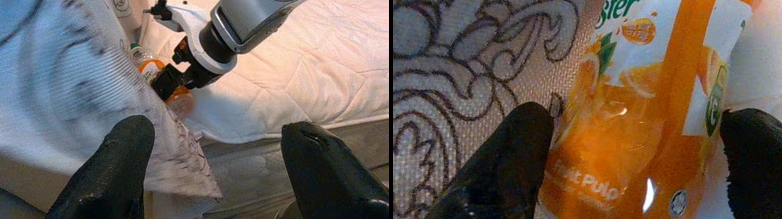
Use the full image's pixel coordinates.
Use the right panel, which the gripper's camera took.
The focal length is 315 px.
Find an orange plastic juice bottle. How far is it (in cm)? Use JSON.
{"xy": [657, 95], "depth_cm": 8.8}
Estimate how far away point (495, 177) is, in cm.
6.6
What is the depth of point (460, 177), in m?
0.065
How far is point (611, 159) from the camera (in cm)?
8.6
